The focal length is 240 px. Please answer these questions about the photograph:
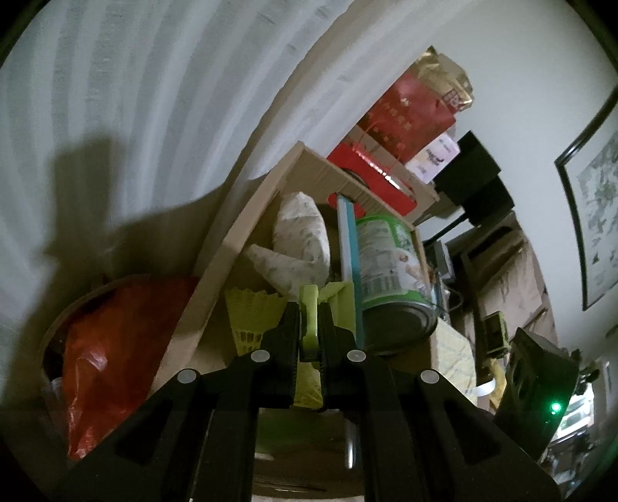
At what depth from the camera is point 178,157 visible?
0.23m

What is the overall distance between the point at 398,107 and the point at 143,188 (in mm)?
583

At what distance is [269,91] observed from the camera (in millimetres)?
191

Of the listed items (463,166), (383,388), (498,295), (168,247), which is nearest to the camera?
(383,388)

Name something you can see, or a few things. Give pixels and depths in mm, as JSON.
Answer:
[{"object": "yellow shuttlecock", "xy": [251, 313], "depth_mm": 186}]

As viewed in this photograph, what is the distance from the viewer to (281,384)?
0.223 feet

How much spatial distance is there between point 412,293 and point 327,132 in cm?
29.7

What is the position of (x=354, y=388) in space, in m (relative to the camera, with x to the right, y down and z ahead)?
(0.015, 0.045, 0.067)

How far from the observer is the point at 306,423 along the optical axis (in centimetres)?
18.2

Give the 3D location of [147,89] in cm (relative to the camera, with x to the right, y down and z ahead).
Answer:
(-13.8, -13.8, 13.5)

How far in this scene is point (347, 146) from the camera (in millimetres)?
507

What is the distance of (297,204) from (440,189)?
2.151ft

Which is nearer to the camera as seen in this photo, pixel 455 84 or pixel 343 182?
pixel 343 182

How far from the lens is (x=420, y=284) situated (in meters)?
0.22

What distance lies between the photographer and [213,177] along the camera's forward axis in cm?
25.5

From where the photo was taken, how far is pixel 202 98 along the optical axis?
17.4 cm

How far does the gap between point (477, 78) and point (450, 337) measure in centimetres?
95.9

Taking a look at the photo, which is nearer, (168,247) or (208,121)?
(208,121)
